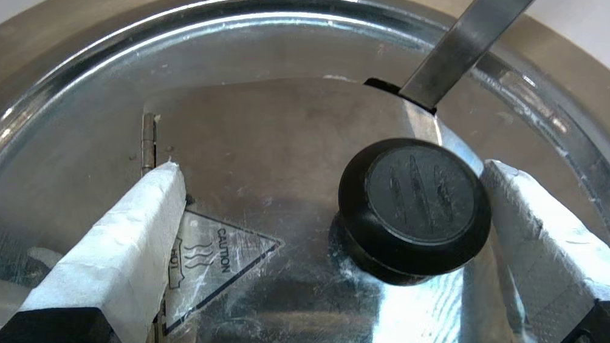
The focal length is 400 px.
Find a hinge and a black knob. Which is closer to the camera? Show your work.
Hinge: pixel (149, 138), depth ≈ 14.4 cm
Black knob: pixel (414, 210), depth ≈ 10.7 cm
Compare the depths: 10.7 < 14.4
Closer to the camera: black knob
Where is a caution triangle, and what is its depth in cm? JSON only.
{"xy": [220, 256], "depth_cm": 12.5}
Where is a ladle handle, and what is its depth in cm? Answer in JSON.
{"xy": [469, 33], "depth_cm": 14.0}
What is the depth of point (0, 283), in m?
0.120
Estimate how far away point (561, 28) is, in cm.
18.5
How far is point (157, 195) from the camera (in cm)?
11.0
